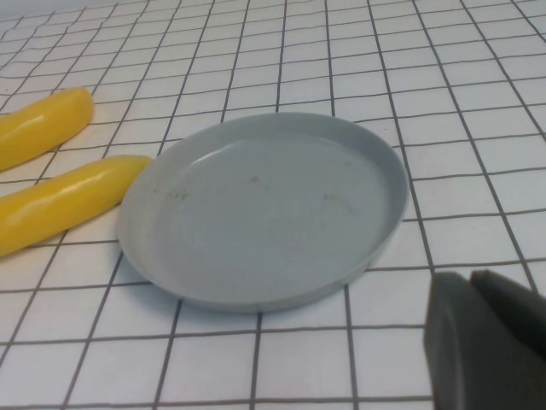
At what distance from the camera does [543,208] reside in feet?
1.065

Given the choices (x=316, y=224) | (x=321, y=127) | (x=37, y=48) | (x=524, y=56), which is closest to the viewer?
(x=316, y=224)

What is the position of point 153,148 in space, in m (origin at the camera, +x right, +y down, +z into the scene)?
(-0.103, -0.059, 0.450)

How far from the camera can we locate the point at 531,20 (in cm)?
52.5

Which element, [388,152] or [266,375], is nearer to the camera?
[266,375]

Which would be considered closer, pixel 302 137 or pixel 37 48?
pixel 302 137

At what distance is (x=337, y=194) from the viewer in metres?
0.358

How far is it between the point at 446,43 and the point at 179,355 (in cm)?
40.6

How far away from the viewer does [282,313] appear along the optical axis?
291 mm

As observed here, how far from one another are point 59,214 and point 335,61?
12.32 inches

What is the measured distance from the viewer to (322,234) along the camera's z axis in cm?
33.1

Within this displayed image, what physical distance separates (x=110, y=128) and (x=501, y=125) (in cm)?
33.9

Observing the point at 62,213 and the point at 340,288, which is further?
the point at 62,213

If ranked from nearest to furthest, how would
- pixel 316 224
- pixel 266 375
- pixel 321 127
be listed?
pixel 266 375, pixel 316 224, pixel 321 127

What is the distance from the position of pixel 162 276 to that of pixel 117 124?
0.227 metres

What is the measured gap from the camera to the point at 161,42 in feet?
2.105

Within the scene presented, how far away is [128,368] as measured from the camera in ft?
0.917

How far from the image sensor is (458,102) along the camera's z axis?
0.431m

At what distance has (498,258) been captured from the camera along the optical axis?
29.9 centimetres

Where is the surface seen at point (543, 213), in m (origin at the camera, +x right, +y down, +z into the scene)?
(0.168, -0.002, 0.322)

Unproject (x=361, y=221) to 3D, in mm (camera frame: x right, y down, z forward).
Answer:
(58, 4, 334)

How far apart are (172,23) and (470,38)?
1.237 feet

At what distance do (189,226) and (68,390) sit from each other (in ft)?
0.419
